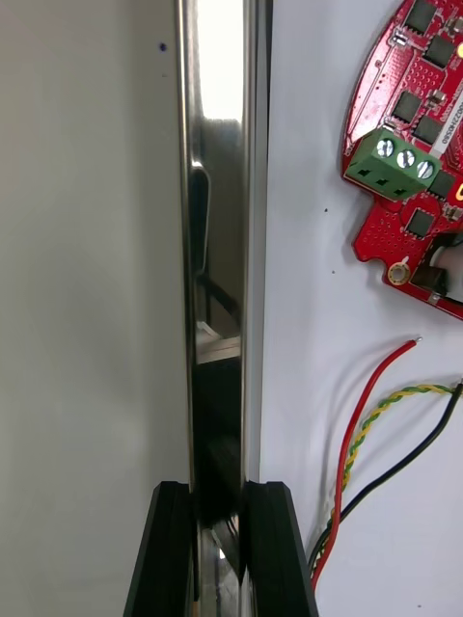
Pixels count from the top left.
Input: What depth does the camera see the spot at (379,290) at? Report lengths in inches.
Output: Depth: 4.7 inches.
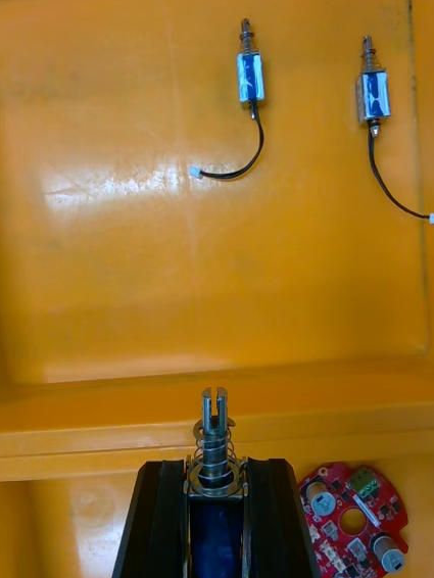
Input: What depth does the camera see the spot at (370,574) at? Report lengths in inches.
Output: Depth: 11.1 inches.
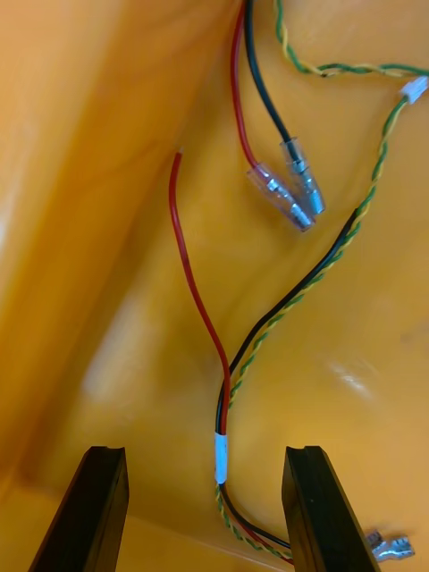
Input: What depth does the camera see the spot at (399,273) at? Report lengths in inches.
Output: Depth: 4.4 inches.
